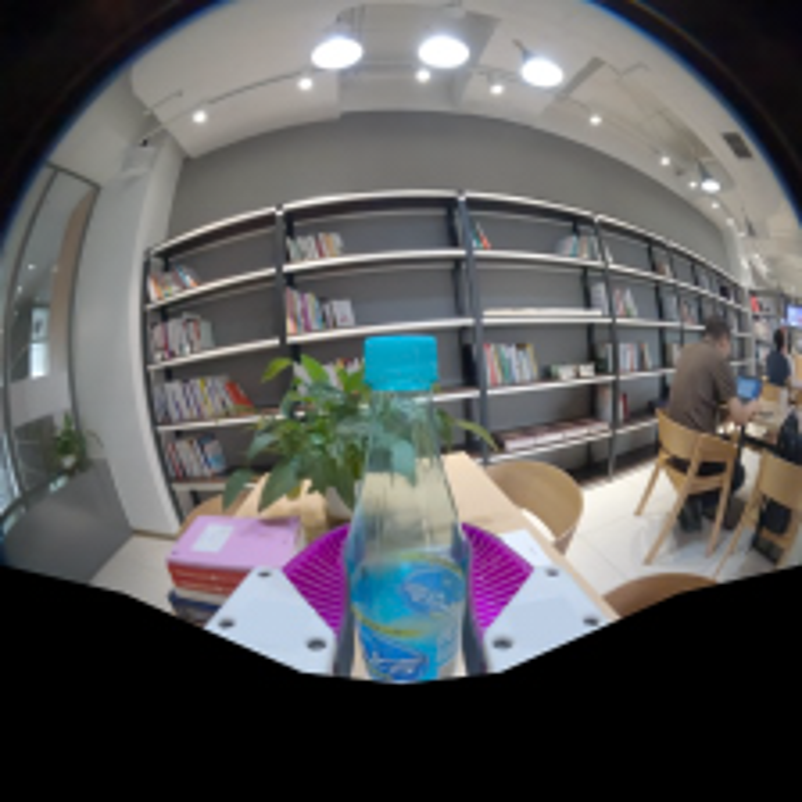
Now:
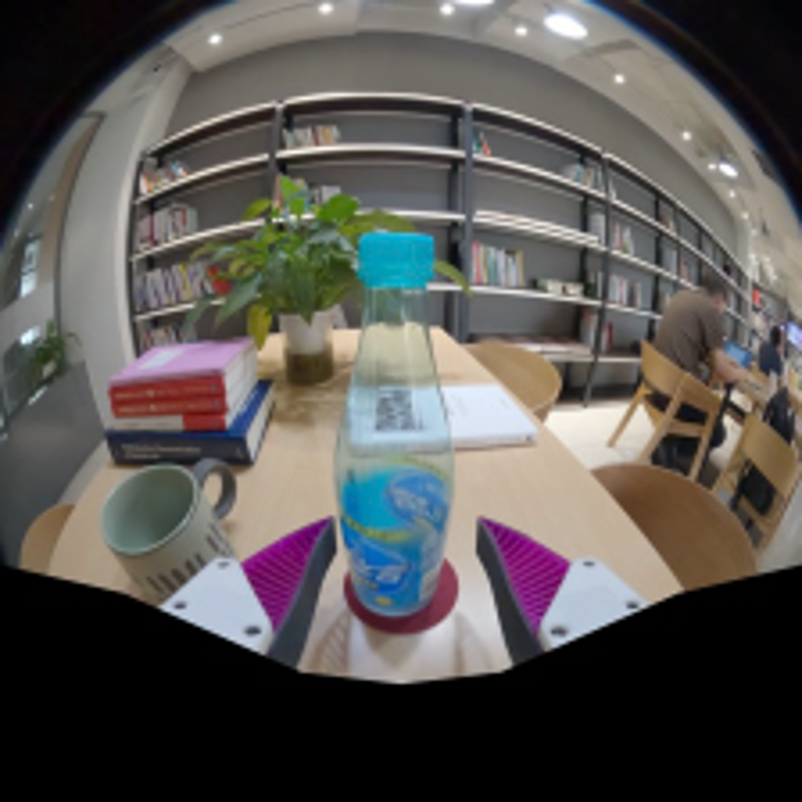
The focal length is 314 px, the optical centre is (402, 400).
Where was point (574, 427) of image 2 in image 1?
[602, 503]
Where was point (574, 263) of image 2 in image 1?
[582, 341]
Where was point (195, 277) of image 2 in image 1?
[215, 394]
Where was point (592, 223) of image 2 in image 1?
[594, 295]
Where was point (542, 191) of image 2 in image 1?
[542, 274]
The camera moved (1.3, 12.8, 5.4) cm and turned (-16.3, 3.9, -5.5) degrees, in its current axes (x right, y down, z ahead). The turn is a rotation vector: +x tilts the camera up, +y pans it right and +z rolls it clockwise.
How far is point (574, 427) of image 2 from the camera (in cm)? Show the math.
Same point in image 1: (602, 503)
Lens distortion: too large to triangulate
Estimated depth: about 187.8 cm
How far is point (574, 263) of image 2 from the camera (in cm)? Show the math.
Same point in image 1: (582, 341)
Lens distortion: too large to triangulate
Estimated depth: about 195.4 cm
